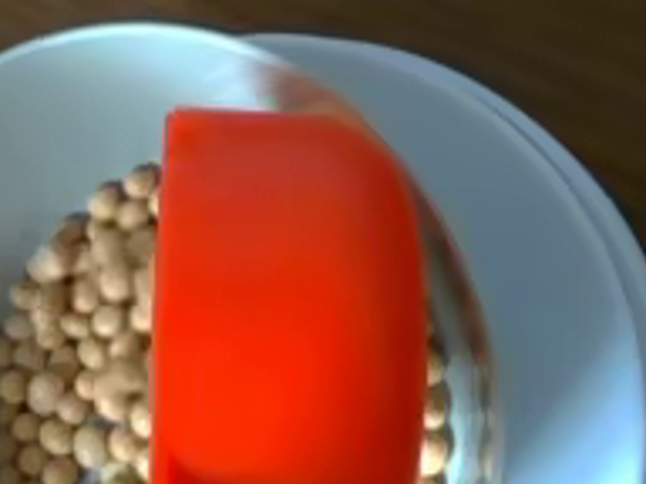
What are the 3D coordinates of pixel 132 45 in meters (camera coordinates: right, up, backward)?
(-0.029, 0.029, -0.164)

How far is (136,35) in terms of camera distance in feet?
0.531

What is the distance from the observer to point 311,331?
0.333ft

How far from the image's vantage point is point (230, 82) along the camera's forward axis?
16.2 centimetres

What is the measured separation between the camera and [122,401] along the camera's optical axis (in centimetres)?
19.0

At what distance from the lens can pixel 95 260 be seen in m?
0.198

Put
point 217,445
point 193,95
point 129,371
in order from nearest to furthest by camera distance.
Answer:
point 217,445, point 193,95, point 129,371

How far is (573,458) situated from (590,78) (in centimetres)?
8.0

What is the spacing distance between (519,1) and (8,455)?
0.444 ft

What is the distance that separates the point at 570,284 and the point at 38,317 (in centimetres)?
9.4

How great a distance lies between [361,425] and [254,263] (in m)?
0.018

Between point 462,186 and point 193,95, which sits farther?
point 462,186

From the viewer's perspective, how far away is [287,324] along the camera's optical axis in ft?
0.331

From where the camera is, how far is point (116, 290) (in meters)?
0.194

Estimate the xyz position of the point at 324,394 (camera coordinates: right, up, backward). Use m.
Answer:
(0.000, -0.014, -0.100)

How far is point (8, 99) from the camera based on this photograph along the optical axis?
174mm

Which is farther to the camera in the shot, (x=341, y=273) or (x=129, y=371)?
(x=129, y=371)
